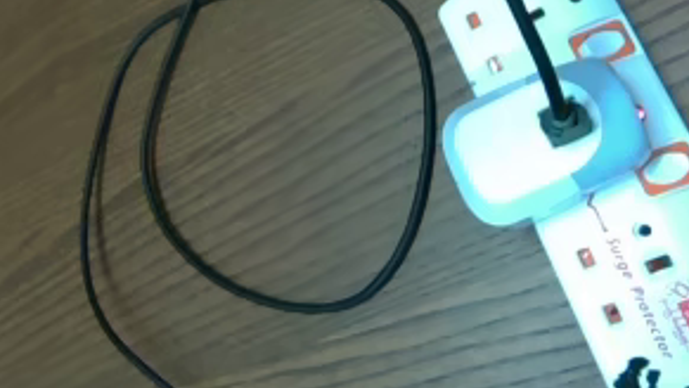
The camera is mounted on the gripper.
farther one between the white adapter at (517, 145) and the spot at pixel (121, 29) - The spot at pixel (121, 29)
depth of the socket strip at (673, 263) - 30 centimetres
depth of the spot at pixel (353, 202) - 38 centimetres
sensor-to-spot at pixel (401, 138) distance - 37 centimetres
